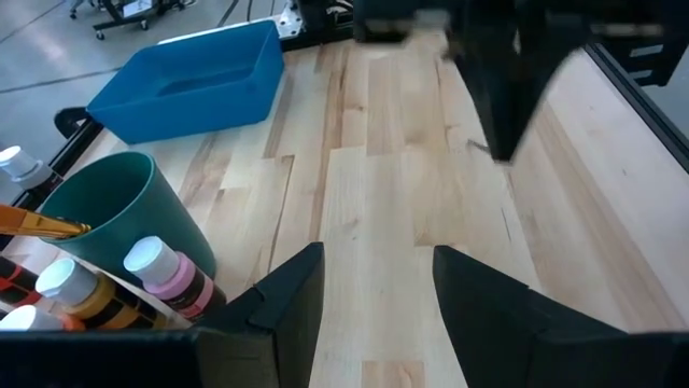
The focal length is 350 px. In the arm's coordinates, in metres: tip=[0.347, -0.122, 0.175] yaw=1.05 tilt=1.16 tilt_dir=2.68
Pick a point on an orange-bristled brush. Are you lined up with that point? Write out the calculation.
Orange-bristled brush: pixel (23, 222)
Going straight down, the gripper lands: below the image
Gap right in the image ≈ -0.197 m
Gap up in the image ≈ 0.064 m
Image right, in the arm's axes = (cos(yaw), sin(yaw)) = (cos(1.05), sin(1.05)) = (0.498, 0.867)
Image up, in the arm's axes = (-sin(yaw), cos(yaw)) = (-0.867, 0.498)
Move = gap right × image right + gap up × image up = -0.197 × (0.498, 0.867) + 0.064 × (-0.867, 0.498) = (-0.154, -0.139) m
Target = tip + move = (0.347, -0.122) + (-0.154, -0.139) = (0.193, -0.261) m
Distance to move = √((-0.154)² + (-0.139)²) = 0.207 m
Lined up (within 0.02 m)? 0.207 ≥ 0.02, so no
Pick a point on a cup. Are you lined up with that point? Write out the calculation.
Cup: pixel (118, 197)
Going straight down, the gripper lands: below the image
Gap right in the image ≈ -0.213 m
Gap up in the image ≈ 0.141 m
Image right, in the arm's axes = (cos(yaw), sin(yaw)) = (cos(1.05), sin(1.05)) = (0.498, 0.867)
Image up, in the arm's axes = (-sin(yaw), cos(yaw)) = (-0.867, 0.498)
Move = gap right × image right + gap up × image up = -0.213 × (0.498, 0.867) + 0.141 × (-0.867, 0.498) = (-0.228, -0.114) m
Target = tip + move = (0.347, -0.122) + (-0.228, -0.114) = (0.119, -0.236) m
Distance to move = √((-0.228)² + (-0.114)²) = 0.255 m
Lined up (within 0.02 m)? 0.255 ≥ 0.02, so no
